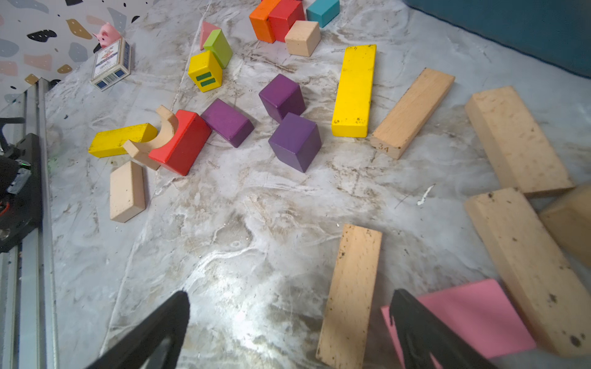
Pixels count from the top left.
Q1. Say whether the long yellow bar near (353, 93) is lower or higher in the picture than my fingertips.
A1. In the picture, the long yellow bar near (353, 93) appears higher than the fingertips.

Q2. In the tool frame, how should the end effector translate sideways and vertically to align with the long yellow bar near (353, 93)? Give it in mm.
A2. Go 52mm to the right and 73mm up.

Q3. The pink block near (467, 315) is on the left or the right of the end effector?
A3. Hmm, right.

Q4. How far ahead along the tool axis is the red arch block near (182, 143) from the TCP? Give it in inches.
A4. Close to 5.4in.

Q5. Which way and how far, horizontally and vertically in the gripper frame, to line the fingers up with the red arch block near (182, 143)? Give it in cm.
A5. Go 11.0cm to the left and 2.8cm up.

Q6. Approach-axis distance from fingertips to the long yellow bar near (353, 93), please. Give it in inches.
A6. That'd be 5.2in.

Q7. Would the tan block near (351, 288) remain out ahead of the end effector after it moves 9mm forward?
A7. yes

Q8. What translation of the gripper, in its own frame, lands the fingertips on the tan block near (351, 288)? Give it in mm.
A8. Go 35mm to the right, 20mm down and 23mm forward.

